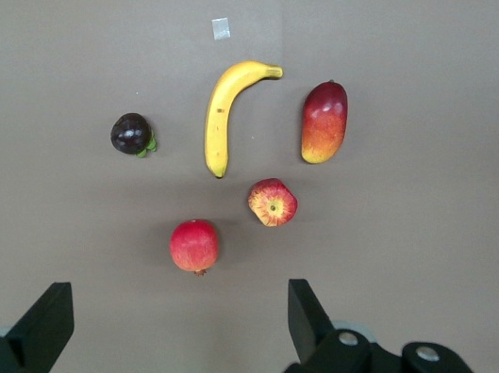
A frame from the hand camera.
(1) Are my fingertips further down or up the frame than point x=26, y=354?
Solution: up
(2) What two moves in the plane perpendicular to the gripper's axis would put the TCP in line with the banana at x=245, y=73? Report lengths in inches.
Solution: 2.7 inches right / 5.6 inches up
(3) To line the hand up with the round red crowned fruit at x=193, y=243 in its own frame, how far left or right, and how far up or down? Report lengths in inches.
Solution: 0.3 inches left / 4.3 inches down
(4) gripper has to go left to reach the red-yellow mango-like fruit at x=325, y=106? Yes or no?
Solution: no
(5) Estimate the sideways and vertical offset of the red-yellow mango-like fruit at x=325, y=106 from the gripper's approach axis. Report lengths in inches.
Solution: 7.0 inches right / 3.7 inches up
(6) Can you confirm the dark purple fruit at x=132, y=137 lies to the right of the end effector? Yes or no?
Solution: no
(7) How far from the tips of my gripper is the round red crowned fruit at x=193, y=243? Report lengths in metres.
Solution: 0.387 metres
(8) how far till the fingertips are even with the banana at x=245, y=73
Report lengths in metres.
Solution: 0.378 metres
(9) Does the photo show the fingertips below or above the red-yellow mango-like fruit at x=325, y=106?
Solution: below
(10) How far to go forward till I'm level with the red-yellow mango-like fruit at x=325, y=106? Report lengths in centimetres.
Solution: 35.6 centimetres
